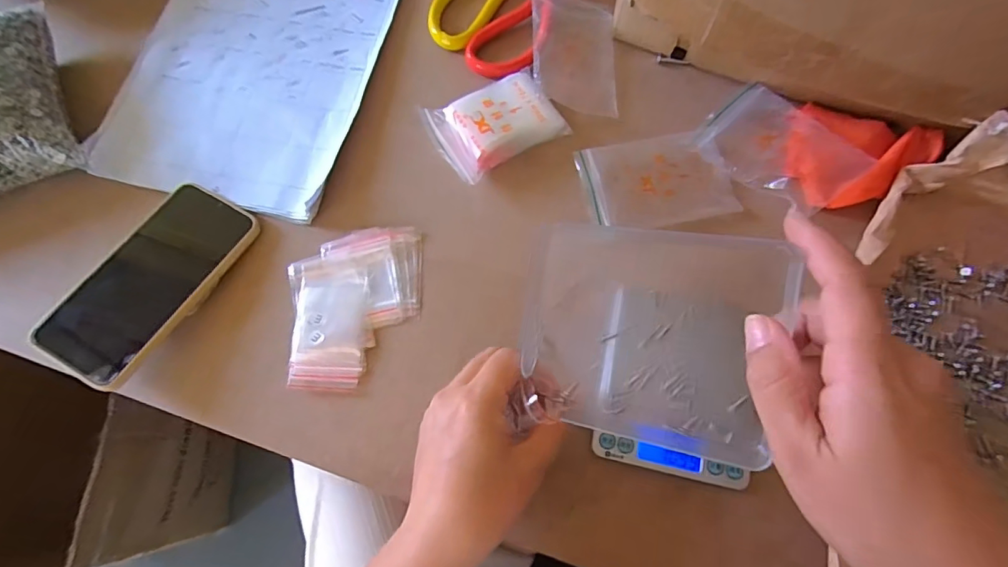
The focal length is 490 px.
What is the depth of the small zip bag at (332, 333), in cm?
36.7
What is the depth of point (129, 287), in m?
0.361
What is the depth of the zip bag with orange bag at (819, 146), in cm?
39.0
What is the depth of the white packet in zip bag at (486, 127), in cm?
40.1
